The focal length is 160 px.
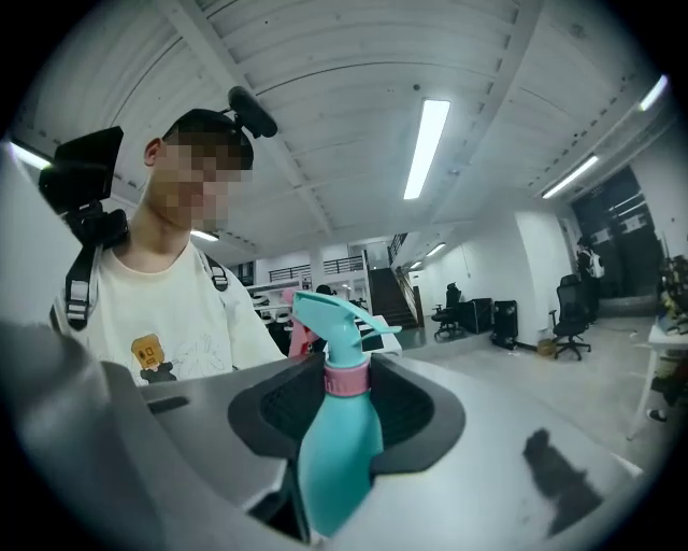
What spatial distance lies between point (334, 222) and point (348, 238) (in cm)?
51.6

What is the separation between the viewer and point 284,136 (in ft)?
4.034

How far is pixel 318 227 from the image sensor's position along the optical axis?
3227 millimetres

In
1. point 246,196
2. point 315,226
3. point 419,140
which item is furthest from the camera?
point 315,226

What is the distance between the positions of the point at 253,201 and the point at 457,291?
474.1 cm

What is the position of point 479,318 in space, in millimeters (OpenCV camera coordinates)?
(2900, 921, 2924)

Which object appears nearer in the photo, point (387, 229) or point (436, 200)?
point (436, 200)

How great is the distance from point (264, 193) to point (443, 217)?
11.412ft

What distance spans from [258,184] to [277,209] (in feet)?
2.037

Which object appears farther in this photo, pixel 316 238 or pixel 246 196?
pixel 316 238

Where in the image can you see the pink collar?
(344, 380)

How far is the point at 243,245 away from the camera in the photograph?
322.5cm

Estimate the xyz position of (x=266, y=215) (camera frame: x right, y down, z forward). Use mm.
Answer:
(-1382, -1021, 2494)

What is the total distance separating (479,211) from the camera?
116.59 inches

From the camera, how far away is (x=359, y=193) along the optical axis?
7.589ft

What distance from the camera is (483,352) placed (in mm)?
2449

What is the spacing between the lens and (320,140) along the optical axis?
135.5 cm

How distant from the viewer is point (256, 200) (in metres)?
2.073
